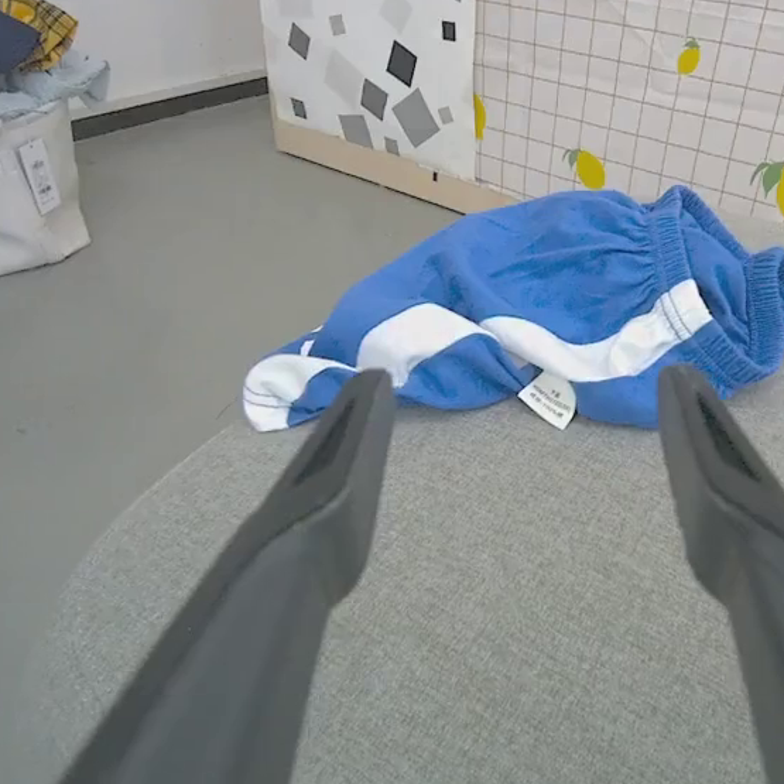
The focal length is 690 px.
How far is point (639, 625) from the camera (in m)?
0.229
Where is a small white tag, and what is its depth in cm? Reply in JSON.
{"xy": [31, 151], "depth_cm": 102.5}
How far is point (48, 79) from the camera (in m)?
1.041
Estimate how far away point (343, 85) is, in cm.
132.8
